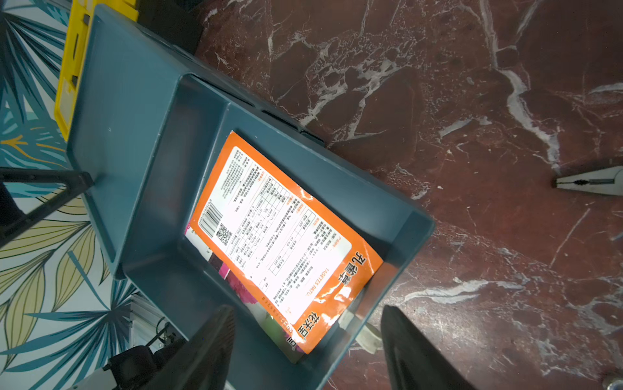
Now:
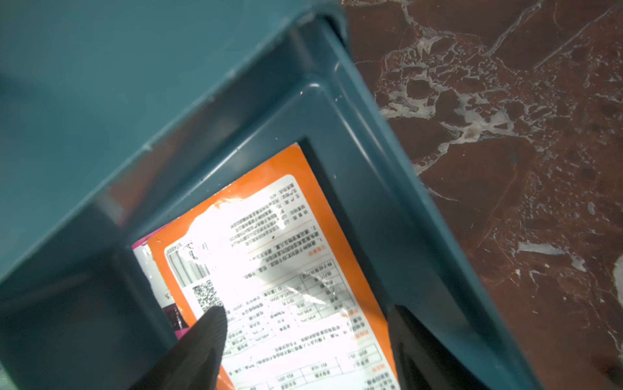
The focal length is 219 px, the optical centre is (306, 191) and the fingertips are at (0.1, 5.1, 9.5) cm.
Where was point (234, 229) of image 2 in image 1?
[223, 189]
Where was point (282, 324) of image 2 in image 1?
[263, 228]
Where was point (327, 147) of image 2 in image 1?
[249, 127]
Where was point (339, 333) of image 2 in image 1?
[290, 214]
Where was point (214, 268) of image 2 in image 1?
[221, 215]
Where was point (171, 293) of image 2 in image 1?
[209, 247]
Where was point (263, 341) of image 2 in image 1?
[259, 244]
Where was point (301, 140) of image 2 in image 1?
[234, 129]
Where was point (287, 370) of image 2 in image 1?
[276, 255]
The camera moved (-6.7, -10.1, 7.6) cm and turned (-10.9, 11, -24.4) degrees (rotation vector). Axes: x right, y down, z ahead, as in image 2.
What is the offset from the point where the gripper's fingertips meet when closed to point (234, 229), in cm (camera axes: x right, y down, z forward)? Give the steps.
In image 1: (223, 189)
Lens distortion: small
With the camera's turn undone = (223, 189) rotated by (10.9, -11, 24.4) degrees = (187, 97)
Disparity in y = 97 - 229 = -132 px
Pixels from centre = 97 - 191 = -94 px
Depth = (focal length · move down - pixels from centre · move ahead) / disparity = (219 · (-10.1) - (-94) · 7.6) / (-132) = (-2211.9 - (-714.4)) / (-132) = -1497.5 / (-132) = 11.3 cm
Right of the camera ≈ -3.7 cm
Down from the camera ≈ 1.8 cm
From the fingertips = (right, down, depth) - fingertips = (-3.7, 1.8, 11.3) - (0.1, 5.1, 9.5) = (-3.8, -3.3, 1.8) cm
Between the fingers? no
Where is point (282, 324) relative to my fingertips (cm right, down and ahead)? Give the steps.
In image 1: (263, 228)
Lens distortion: small
With the camera's turn undone = (263, 228) rotated by (10.9, -11, 24.4) degrees = (215, 157)
Disparity in y = 157 - 324 = -167 px
Pixels from centre = 157 - 191 = -34 px
Depth = (focal length · move down - pixels from centre · move ahead) / disparity = (219 · (-10.1) - (-34) · 7.6) / (-167) = (-2211.9 - (-258.4)) / (-167) = -1953.5 / (-167) = 11.7 cm
Right of the camera ≈ -1.2 cm
Down from the camera ≈ 6.6 cm
From the fingertips = (right, down, depth) - fingertips = (-1.2, 6.6, 11.7) - (0.1, 5.1, 9.5) = (-1.3, 1.5, 2.2) cm
Between the fingers? no
